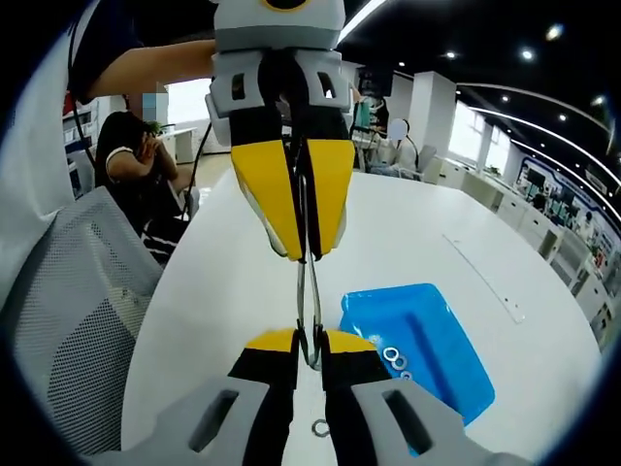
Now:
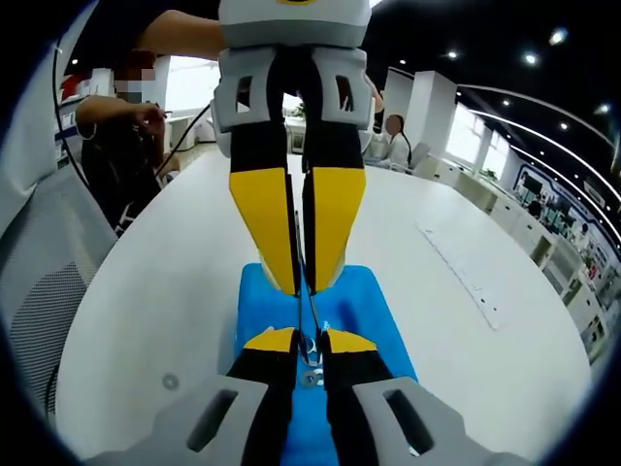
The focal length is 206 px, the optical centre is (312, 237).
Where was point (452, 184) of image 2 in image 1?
[459, 186]
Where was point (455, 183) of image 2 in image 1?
[461, 183]
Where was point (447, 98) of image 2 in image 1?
[447, 97]
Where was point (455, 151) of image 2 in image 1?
[458, 150]
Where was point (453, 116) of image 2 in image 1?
[454, 114]
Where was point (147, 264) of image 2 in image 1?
[212, 297]
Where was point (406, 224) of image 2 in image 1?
[437, 236]
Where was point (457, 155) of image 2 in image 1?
[460, 154]
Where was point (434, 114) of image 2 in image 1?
[435, 114]
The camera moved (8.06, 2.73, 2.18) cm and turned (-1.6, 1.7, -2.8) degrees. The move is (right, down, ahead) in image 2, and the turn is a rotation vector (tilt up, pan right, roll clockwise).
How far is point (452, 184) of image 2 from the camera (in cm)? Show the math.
Same point in image 1: (459, 186)
Lens distortion: too large to triangulate
Depth: about 240.4 cm
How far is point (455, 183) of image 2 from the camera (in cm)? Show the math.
Same point in image 1: (461, 183)
Lens distortion: too large to triangulate
Depth: about 233.3 cm
